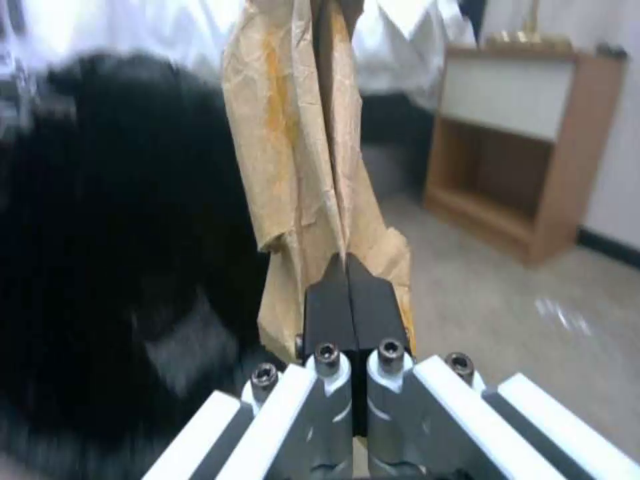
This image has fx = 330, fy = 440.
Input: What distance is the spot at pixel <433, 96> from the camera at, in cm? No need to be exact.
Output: Approx. 111 centimetres.
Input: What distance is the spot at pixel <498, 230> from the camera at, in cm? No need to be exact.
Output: Approx. 100 centimetres.
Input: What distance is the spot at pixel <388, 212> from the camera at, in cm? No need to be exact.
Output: Approx. 118 centimetres.
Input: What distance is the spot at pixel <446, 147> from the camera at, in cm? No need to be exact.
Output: Approx. 117 centimetres.
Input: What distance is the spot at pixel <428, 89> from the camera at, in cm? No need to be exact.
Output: Approx. 108 centimetres.
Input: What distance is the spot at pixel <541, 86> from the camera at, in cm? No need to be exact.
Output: Approx. 84 centimetres.
